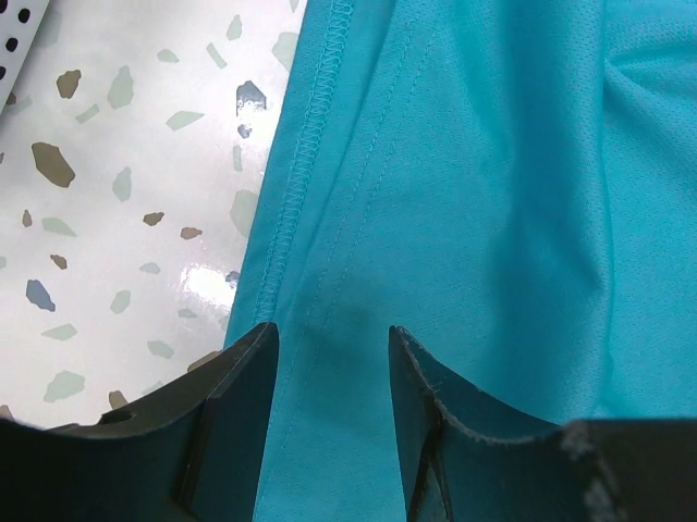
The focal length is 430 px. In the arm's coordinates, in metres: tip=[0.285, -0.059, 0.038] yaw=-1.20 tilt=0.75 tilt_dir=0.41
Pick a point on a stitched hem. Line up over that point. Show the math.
Stitched hem: pixel (310, 143)
Spot straight below the gripper: (336, 319)
Error right in the picture ≈ -0.010 m
Error up in the picture ≈ 0.069 m
Picture right, in the arm's axes = (cos(yaw), sin(yaw)) = (cos(-1.20), sin(-1.20)) = (0.362, -0.932)
Picture up, in the arm's axes = (-sin(yaw), cos(yaw)) = (0.932, 0.362)
Move = error right × picture right + error up × picture up = -0.010 × (0.362, -0.932) + 0.069 × (0.932, 0.362) = (0.061, 0.034) m
Target = tip + move = (0.285, -0.059) + (0.061, 0.034) = (0.346, -0.025) m
Length of the move = √(0.061² + 0.034²) = 0.070 m
Already lined up (within 0.02 m)? 0.070 ≥ 0.02, so no
